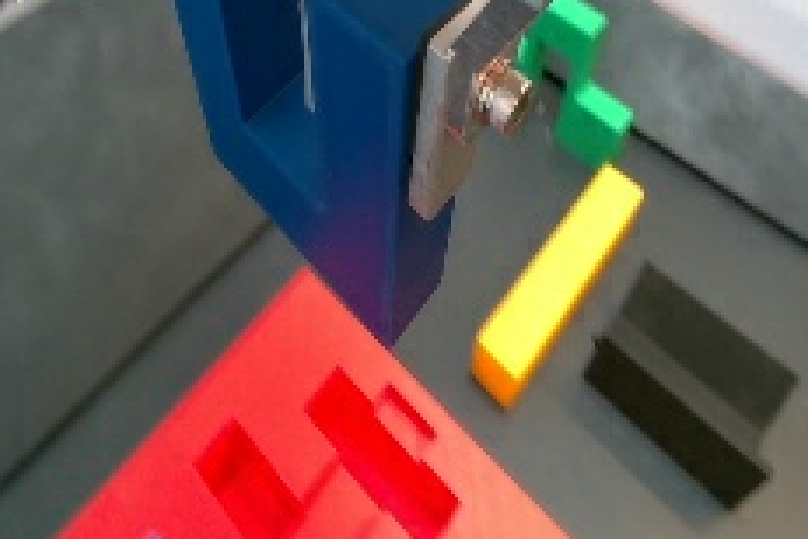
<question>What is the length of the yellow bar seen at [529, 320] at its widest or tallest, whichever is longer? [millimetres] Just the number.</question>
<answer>201</answer>
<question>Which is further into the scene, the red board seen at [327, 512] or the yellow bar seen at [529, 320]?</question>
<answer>yellow bar</answer>
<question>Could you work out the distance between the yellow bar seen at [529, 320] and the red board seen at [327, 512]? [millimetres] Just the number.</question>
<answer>189</answer>
